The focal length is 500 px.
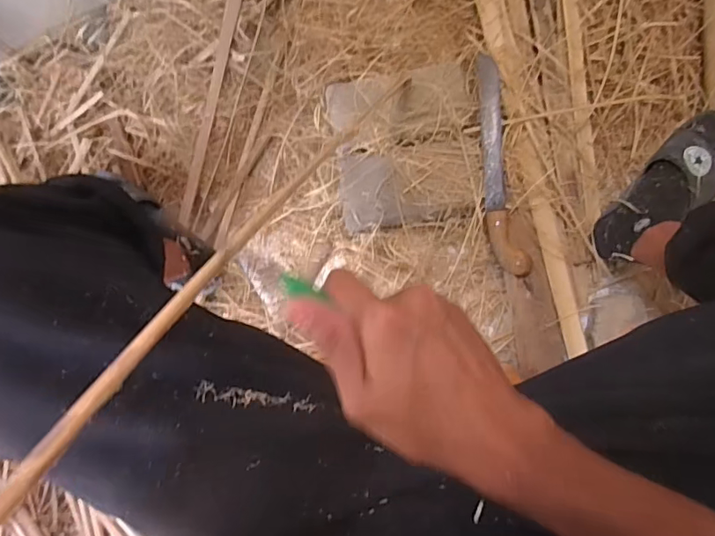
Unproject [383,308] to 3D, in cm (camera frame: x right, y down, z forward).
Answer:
(1.4, 2.0, 24.3)

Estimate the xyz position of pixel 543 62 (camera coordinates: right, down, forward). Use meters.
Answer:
(0.287, -0.314, 0.733)

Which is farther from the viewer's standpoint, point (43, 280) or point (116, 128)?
point (116, 128)

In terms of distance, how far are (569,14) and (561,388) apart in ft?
2.017

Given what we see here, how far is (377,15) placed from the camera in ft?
2.498

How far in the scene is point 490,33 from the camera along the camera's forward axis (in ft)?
2.426

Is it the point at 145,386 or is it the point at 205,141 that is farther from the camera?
the point at 205,141

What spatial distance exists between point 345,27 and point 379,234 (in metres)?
0.324

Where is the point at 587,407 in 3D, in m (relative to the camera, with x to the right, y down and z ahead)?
(0.185, 0.112, 0.385)

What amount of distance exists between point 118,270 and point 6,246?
68mm

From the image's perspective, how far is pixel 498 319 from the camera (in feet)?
2.451

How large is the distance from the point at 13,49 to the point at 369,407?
884 mm

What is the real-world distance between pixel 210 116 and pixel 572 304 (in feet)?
2.055

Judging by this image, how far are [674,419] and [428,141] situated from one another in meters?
0.500

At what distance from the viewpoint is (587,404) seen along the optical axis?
38.6 cm

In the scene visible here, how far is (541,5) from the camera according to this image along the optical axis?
74.6 centimetres

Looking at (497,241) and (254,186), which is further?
(254,186)

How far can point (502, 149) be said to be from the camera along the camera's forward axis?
28.00 inches

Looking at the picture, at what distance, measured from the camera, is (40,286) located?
31.6cm

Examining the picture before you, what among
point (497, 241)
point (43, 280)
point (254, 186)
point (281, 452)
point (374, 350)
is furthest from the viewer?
point (254, 186)

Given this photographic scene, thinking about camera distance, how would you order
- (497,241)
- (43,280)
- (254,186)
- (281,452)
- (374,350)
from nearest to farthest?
(374,350) → (43,280) → (281,452) → (497,241) → (254,186)

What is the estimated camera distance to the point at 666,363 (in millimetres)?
371

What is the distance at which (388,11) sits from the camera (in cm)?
76.2
